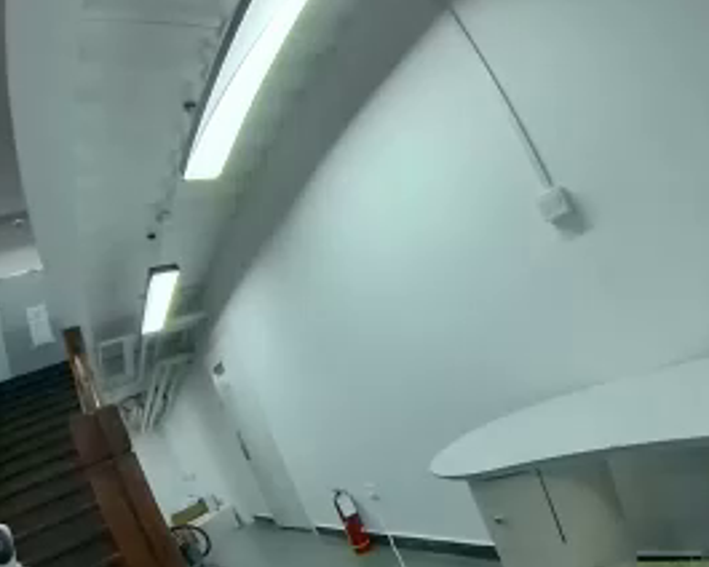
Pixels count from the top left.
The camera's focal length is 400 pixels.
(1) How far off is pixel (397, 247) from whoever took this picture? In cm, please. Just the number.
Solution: 176.4
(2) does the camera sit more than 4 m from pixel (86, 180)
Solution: no
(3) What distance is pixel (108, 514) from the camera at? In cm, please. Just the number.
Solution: 96.9
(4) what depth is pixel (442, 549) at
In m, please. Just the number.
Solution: 1.860
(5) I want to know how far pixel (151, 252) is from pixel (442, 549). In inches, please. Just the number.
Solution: 107.4
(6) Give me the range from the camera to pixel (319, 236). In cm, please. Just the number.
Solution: 217.2
